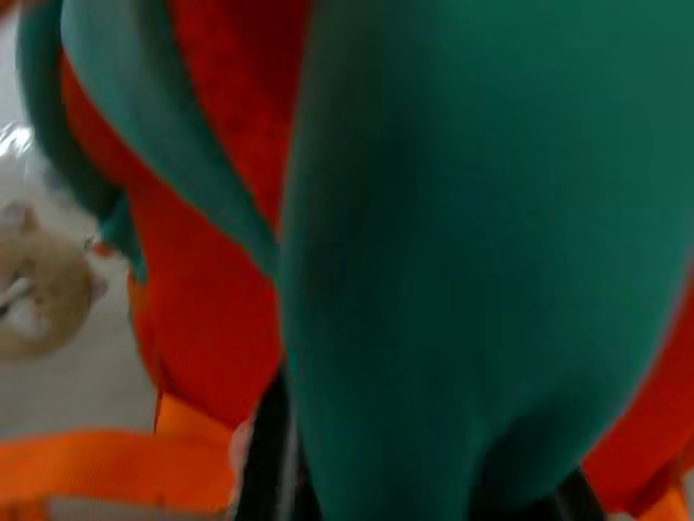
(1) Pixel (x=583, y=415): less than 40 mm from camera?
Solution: no
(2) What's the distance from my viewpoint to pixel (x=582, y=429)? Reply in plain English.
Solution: 61 mm or so.
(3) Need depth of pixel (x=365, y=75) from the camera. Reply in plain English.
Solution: Looks like 58 mm.
